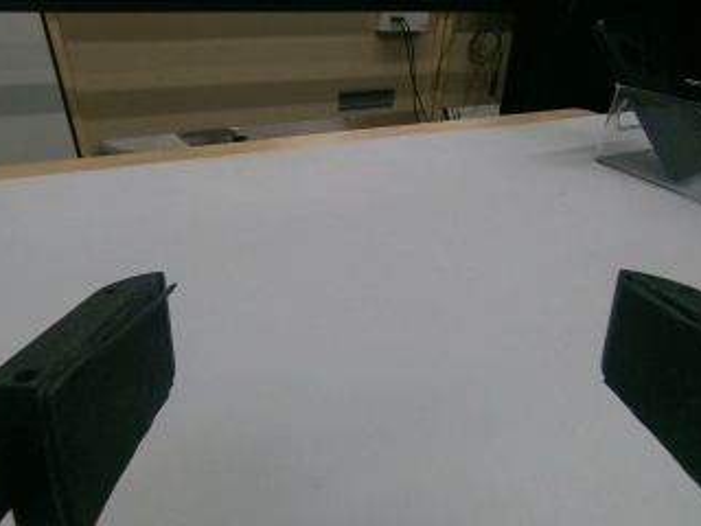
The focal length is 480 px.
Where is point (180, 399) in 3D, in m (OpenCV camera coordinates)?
(-0.071, 0.057, 0.195)

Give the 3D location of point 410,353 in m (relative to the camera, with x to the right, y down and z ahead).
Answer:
(0.028, 0.043, 0.227)

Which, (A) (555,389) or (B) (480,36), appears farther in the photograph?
(B) (480,36)

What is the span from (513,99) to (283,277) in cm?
151.3

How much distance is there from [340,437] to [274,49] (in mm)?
1426

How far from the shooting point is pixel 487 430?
0.629ft

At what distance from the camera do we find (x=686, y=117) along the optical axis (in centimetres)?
38.9

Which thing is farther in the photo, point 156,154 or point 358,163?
point 156,154

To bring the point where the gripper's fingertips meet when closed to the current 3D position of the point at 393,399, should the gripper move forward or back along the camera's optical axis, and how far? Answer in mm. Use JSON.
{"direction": "forward", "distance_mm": 89}

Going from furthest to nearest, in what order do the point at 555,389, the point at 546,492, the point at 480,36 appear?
the point at 480,36, the point at 555,389, the point at 546,492

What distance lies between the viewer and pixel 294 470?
172 millimetres

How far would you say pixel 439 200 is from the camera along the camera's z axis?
1.240 feet

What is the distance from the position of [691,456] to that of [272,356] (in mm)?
170

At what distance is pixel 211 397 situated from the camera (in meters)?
0.198

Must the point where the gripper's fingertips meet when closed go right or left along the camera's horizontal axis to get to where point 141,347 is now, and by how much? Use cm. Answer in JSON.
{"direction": "left", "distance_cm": 4.1}

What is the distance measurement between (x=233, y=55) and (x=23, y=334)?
1.317 m

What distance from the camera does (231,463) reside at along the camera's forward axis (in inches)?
6.78

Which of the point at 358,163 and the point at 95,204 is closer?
the point at 95,204

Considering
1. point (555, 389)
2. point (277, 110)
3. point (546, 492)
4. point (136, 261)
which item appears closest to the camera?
point (546, 492)

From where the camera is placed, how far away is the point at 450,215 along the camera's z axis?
1.168 ft

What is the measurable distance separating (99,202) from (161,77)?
113.1cm

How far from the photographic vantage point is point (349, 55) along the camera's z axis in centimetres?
151.4

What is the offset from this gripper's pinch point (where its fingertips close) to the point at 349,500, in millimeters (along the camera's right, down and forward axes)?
(-7, 74, 49)

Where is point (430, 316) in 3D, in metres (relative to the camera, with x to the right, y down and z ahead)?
(0.042, 0.028, 0.253)

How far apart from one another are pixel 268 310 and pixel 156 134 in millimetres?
1318

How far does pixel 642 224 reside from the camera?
1.179 ft

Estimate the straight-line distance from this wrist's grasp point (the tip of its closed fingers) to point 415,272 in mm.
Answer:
177
